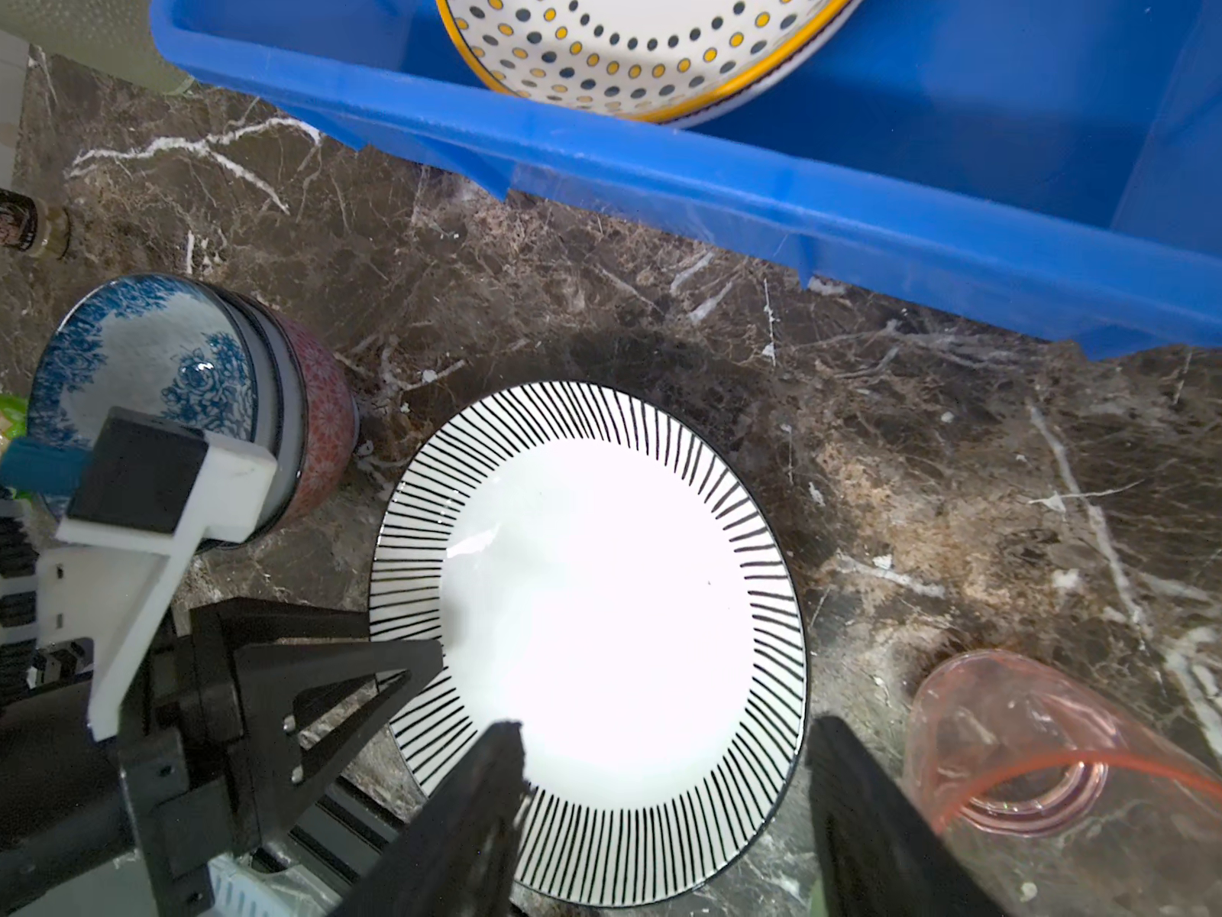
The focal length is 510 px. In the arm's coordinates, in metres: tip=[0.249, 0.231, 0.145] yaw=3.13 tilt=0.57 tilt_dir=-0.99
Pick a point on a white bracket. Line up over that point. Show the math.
White bracket: at (124, 604)
Going straight down, the gripper lands at: (758, 594)
Error right in the picture: about -0.181 m
Error up in the picture: about 0.008 m
Picture right, in the arm's axes = (cos(yaw), sin(yaw)) = (cos(3.13), sin(3.13)) = (-1.000, 0.012)
Picture up, in the arm's axes = (-sin(yaw), cos(yaw)) = (-0.012, -1.000)
Move = error right * picture right + error up * picture up = -0.181 * (-1.000, 0.012) + 0.008 * (-0.012, -1.000) = (0.181, -0.010) m
New position = tip + move = (0.249, 0.231) + (0.181, -0.010) = (0.430, 0.221) m
Length of the move = sqrt(0.181^2 + (-0.010)^2) = 0.181 m
Lined up to begin with (within 0.02 m)? 0.181 >= 0.02, so no
